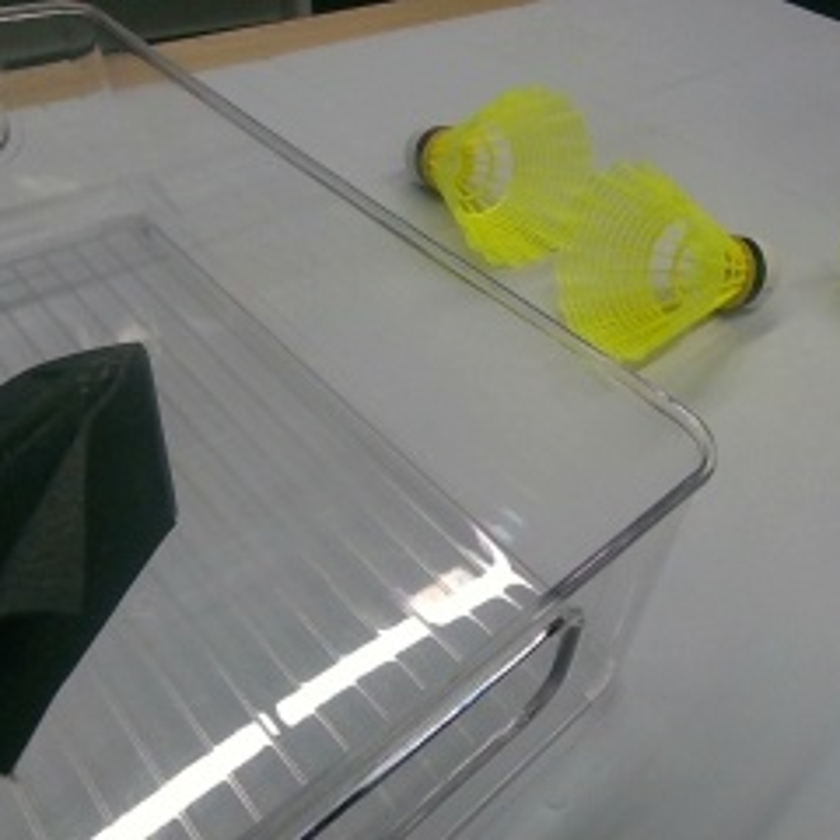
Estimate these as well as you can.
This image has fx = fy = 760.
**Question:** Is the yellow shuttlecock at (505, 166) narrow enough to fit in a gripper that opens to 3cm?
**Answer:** No

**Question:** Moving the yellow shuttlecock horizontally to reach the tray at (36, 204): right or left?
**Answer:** left

